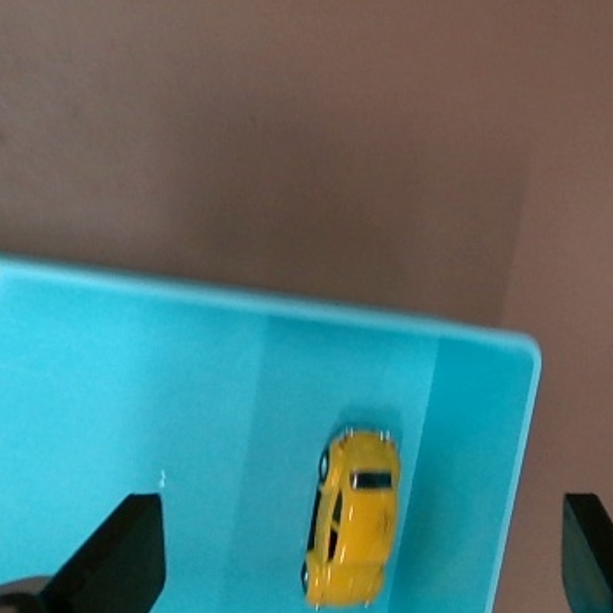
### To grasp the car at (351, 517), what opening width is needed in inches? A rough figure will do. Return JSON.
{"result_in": 2}

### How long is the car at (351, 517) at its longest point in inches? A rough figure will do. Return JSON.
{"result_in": 4}

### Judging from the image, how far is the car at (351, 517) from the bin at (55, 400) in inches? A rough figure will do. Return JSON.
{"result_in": 7}

